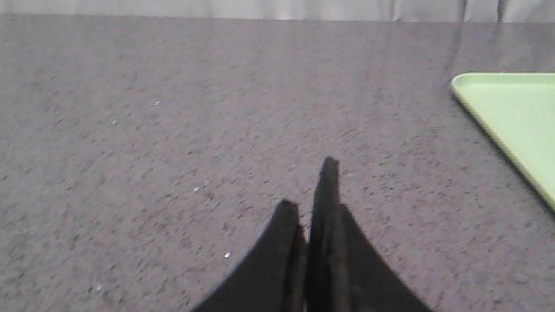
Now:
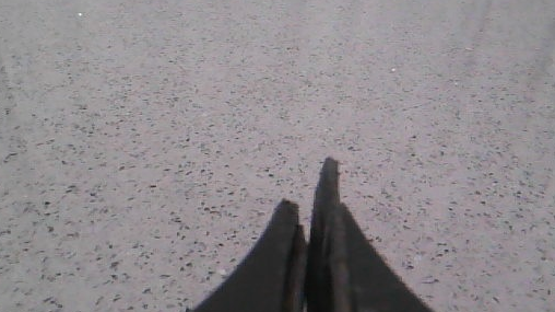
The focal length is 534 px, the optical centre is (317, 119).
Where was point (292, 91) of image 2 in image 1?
[187, 209]
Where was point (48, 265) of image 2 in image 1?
out of view
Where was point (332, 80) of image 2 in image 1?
[228, 188]
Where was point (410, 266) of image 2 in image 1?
out of view
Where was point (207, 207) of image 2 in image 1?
out of view
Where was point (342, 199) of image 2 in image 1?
out of view
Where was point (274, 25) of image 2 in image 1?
[171, 122]
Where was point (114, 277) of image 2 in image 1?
out of view
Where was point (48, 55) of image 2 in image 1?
out of view
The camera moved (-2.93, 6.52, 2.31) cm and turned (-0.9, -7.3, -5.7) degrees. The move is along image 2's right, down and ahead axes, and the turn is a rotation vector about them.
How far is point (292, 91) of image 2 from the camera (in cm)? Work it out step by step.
Match in image 1: (187, 209)
Lens distortion: small
With the camera's turn undone = (187, 209) rotated by (0.9, 7.3, 5.7) degrees = (250, 189)
Disparity in y = 189 - 91 = 98 px
Pixels from centre = 189 - 119 = 70 px
Depth = (focal length · move down - pixels from centre · move ahead) / disparity = (534 · 6.52 - 70 · 2.31) / 98 = (3481.68 - 161.7) / 98 = 3319.98 / 98 = 33.9 cm
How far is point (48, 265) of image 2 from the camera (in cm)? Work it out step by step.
Match in image 1: out of view, so can't triangulate
Depth by eye ≈ 19.8 cm
